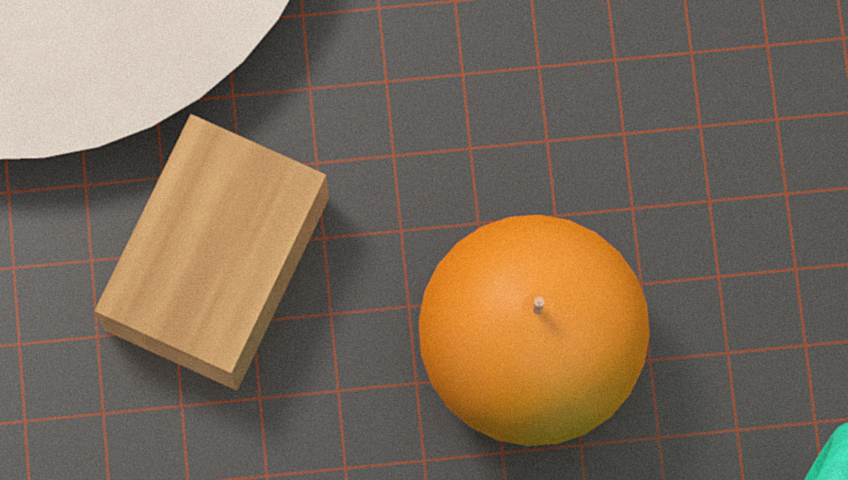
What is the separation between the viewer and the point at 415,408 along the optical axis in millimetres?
835

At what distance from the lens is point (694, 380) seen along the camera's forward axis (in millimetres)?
837

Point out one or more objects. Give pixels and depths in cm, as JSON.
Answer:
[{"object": "block", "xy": [213, 252], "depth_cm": 81.6}]

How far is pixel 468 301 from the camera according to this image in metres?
0.789

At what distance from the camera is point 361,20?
2.815 ft

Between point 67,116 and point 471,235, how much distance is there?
11.6 centimetres

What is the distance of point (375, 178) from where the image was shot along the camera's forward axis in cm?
84.8

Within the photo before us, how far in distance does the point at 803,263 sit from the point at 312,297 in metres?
0.133

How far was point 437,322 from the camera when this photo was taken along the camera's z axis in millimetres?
796

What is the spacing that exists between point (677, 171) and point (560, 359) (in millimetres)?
89

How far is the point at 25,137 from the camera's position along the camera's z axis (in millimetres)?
831

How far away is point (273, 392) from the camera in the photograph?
0.836 metres

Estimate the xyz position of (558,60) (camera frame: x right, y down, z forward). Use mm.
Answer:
(37, -49, 856)

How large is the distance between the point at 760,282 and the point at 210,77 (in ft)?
0.520

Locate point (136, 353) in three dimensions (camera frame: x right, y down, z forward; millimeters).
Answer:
(-77, 31, 838)

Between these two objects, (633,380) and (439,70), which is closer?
(633,380)
